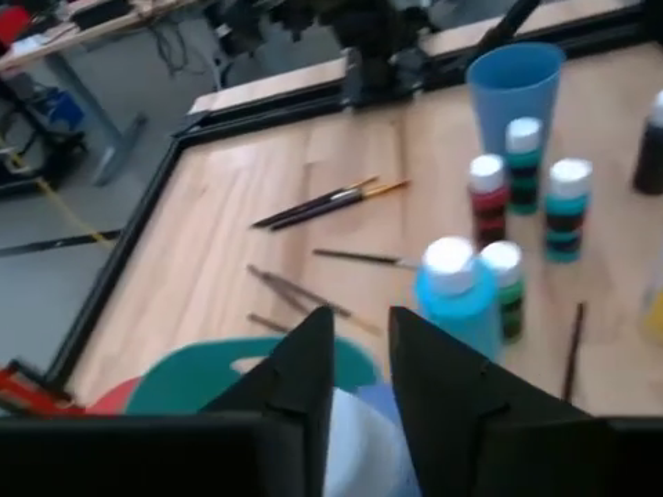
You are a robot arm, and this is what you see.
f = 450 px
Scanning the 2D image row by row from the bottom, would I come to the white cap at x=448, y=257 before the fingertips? no
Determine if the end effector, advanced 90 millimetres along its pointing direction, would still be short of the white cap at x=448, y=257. yes
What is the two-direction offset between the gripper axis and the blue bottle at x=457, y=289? right: 68 millimetres, down: 53 millimetres
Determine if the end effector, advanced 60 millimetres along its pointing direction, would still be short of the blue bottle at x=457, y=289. yes
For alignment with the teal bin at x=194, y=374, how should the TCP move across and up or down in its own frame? left: 108 millimetres, down: 148 millimetres
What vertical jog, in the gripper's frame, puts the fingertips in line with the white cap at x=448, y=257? down: 34 millimetres
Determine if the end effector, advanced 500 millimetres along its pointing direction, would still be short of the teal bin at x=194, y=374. no
